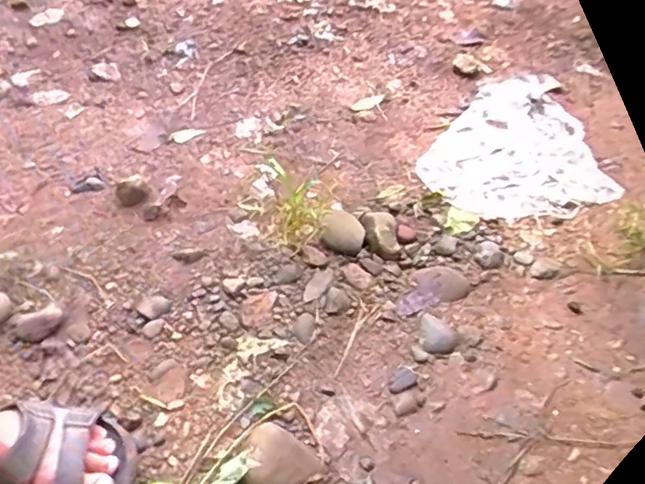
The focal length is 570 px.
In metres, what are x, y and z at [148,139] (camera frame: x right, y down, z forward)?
(-0.352, -0.207, 1.154)

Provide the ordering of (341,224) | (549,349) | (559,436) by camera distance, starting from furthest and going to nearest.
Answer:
(341,224) > (549,349) > (559,436)

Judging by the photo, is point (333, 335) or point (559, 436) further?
point (333, 335)

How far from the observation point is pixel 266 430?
71.2cm

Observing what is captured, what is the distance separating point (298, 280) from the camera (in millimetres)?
879

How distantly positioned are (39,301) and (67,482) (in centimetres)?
30.9

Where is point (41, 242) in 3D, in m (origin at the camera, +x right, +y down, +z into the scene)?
(-0.463, 0.001, 0.937)

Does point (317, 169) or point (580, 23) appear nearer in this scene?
point (317, 169)

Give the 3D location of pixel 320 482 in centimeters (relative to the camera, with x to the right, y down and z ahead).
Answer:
(-0.2, 28.5, 67.5)

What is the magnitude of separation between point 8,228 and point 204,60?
23.77 inches

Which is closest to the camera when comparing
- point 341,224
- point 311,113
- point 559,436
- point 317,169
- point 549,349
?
point 559,436

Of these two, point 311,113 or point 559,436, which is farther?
point 311,113

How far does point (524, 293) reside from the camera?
0.876 meters

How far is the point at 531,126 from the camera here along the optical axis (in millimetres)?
1173

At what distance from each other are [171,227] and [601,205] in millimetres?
767

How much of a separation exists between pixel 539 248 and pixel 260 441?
54.8cm

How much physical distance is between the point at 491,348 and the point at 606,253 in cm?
29.9

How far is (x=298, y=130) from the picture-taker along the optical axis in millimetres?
1151

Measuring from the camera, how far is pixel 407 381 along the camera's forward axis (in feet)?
2.513

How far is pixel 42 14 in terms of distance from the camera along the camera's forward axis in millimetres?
1471

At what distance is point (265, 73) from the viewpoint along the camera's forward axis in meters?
1.290

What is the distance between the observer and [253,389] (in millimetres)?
756

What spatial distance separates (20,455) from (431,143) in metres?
0.860
